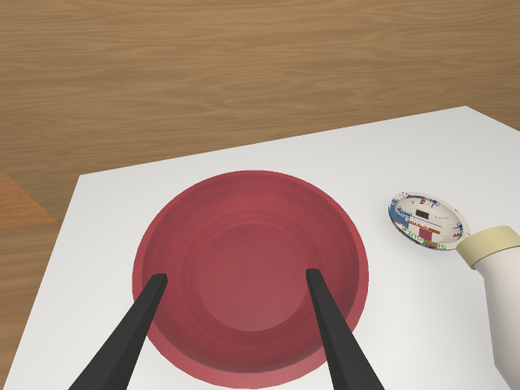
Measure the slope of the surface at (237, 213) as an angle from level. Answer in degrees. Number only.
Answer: 48
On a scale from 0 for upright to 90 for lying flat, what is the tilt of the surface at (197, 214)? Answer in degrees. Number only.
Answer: 33
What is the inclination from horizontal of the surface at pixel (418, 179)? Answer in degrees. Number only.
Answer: 0
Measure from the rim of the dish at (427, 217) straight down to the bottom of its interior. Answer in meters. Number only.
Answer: 0.009
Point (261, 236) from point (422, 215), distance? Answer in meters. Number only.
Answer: 0.142
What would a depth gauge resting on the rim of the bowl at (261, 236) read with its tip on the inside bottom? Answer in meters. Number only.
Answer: 0.035
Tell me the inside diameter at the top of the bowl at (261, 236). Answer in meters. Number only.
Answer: 0.124
